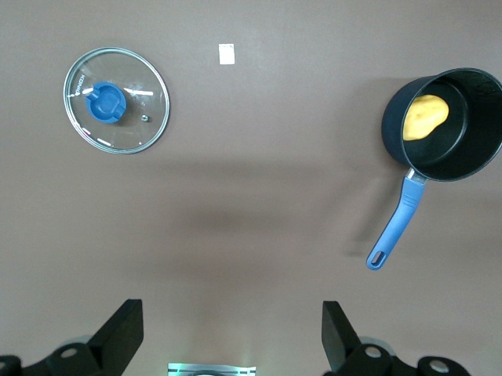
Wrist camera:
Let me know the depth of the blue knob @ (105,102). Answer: Looks like 46.5 cm.
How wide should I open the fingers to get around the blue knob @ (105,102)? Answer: Something like 5.6 cm.
